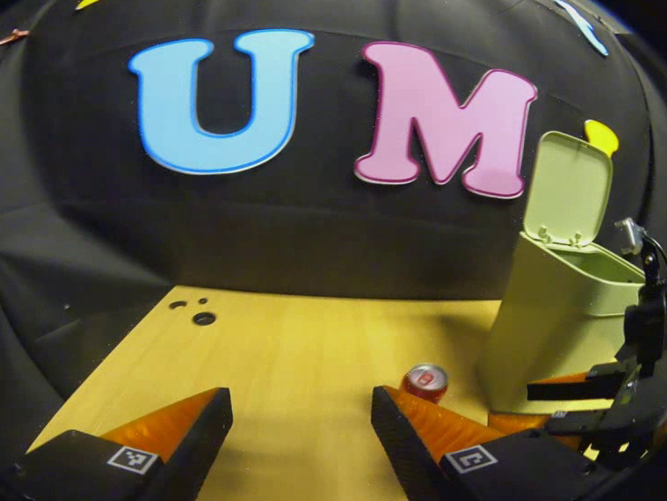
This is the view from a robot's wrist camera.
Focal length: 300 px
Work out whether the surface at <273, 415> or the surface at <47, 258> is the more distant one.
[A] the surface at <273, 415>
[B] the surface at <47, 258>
B
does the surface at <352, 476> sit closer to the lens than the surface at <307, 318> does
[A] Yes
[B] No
A
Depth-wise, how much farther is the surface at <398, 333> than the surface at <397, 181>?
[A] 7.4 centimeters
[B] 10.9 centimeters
A
